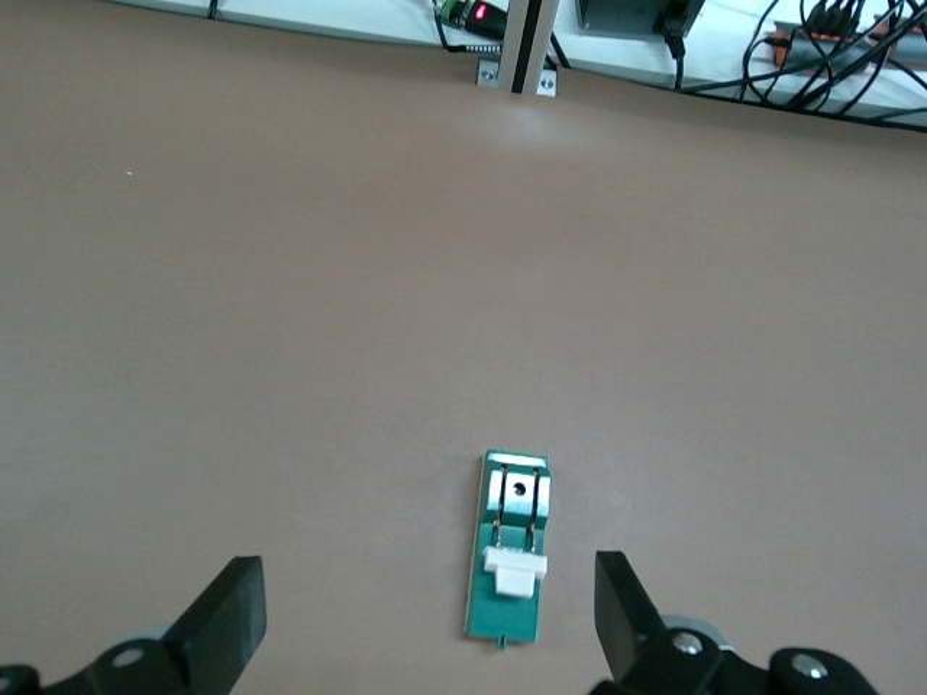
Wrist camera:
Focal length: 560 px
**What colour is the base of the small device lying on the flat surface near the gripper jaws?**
The base is teal green.

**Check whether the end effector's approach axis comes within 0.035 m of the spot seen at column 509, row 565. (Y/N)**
N.

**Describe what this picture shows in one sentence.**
A small green device with a white part and metal strips lies on a plain brownish surface between two black gripper jaws, with cables and electronics along the top edge.

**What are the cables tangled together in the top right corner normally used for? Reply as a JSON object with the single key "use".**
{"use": "carrying electrical power or data between devices"}

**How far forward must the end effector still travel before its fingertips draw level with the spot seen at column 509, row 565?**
0.164 m.

